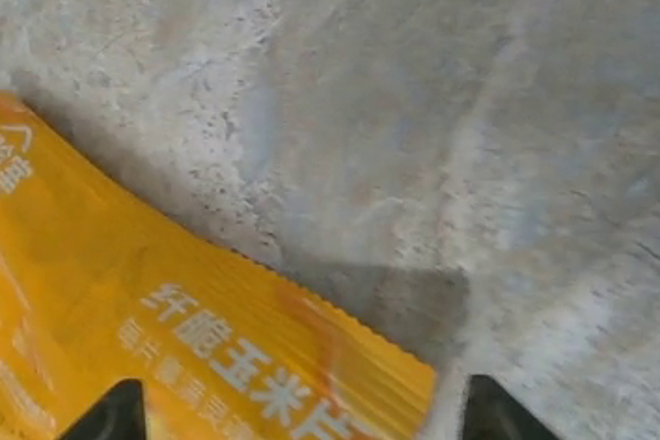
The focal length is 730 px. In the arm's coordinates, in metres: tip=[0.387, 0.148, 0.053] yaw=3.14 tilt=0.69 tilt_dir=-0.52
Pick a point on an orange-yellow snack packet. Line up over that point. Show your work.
Orange-yellow snack packet: at (280, 409)
Spot straight below the gripper: (445, 320)
Error right in the picture ≈ -0.020 m
Error up in the picture ≈ -0.013 m
Picture right, in the arm's axes = (cos(yaw), sin(yaw)) = (cos(3.14), sin(3.14)) = (-1.000, 0.002)
Picture up, in the arm's axes = (-sin(yaw), cos(yaw)) = (-0.002, -1.000)
Move = error right * picture right + error up * picture up = -0.020 * (-1.000, 0.002) + (-0.013) * (-0.002, -1.000) = (0.020, 0.013) m
Target = tip + move = (0.387, 0.148) + (0.020, 0.013) = (0.407, 0.161) m
Distance to move = sqrt(0.020^2 + 0.013^2) = 0.024 m
Lined up to begin with (within 0.02 m)? 0.024 >= 0.02, so no
